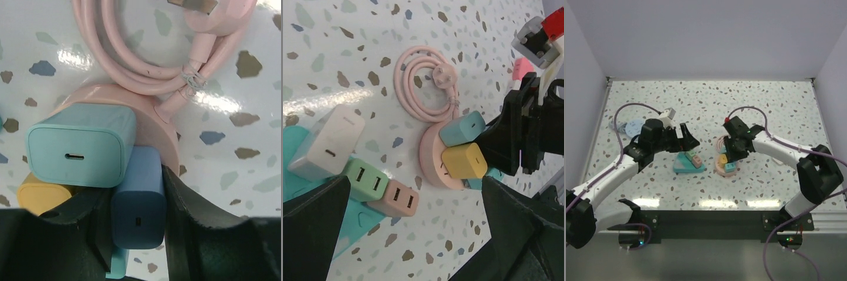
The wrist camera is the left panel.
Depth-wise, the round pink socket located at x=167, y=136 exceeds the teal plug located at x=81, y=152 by 4.9 centimetres.
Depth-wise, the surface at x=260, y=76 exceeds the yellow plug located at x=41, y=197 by 4.3 centimetres.
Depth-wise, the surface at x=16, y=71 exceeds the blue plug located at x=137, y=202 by 6.7 centimetres.
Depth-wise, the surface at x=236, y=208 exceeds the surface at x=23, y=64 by 4.9 centimetres.
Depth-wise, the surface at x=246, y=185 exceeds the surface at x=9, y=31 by 4.5 centimetres.
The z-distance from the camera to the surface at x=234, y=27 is 11.5 centimetres.
